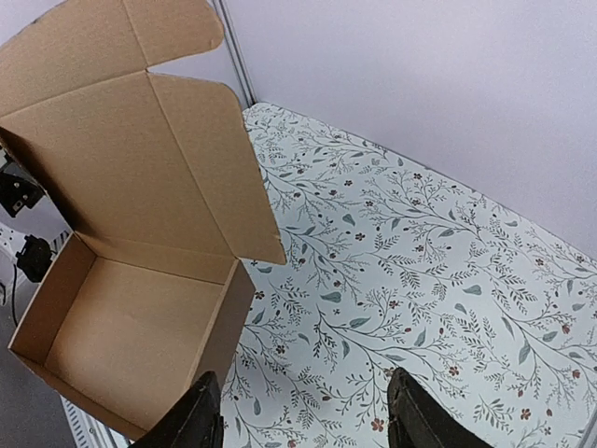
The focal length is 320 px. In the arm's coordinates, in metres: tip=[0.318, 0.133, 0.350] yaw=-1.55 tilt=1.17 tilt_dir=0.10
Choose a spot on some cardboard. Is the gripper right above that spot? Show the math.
Cardboard: pixel (142, 156)
Where the gripper would land: (356, 436)
Error right in the picture ~ -0.108 m
Error up in the picture ~ 0.144 m
Picture right, in the arm's axes = (cos(yaw), sin(yaw)) = (cos(-1.55), sin(-1.55)) = (0.021, -1.000)
Picture up, in the arm's axes = (-sin(yaw), cos(yaw)) = (1.000, 0.021)
Move = error right * picture right + error up * picture up = -0.108 * (0.021, -1.000) + 0.144 * (1.000, 0.021) = (0.142, 0.111) m
Goal = tip + move = (0.318, 0.133) + (0.142, 0.111) = (0.460, 0.244) m
Length of the move = sqrt(0.142**2 + 0.111**2) = 0.180 m
Lined up (within 0.02 m)? 0.180 >= 0.02, so no
